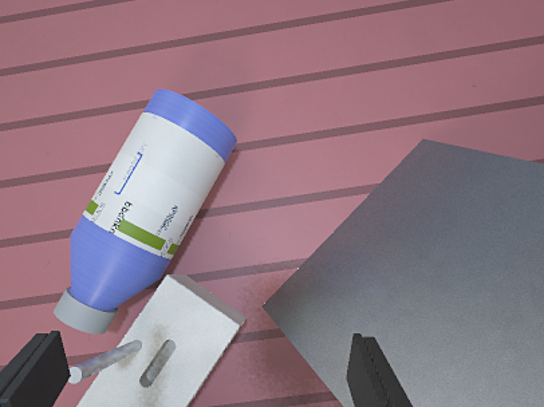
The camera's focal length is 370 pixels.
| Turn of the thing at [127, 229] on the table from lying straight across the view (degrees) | 62 |
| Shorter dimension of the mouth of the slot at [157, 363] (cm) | 0.7 |
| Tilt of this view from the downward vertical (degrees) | 11 |
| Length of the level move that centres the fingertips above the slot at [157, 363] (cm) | 5.3 |
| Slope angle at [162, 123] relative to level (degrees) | 7 |
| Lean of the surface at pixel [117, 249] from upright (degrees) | 71 |
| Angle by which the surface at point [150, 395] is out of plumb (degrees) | 90 |
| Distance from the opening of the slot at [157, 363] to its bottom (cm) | 1.0 |
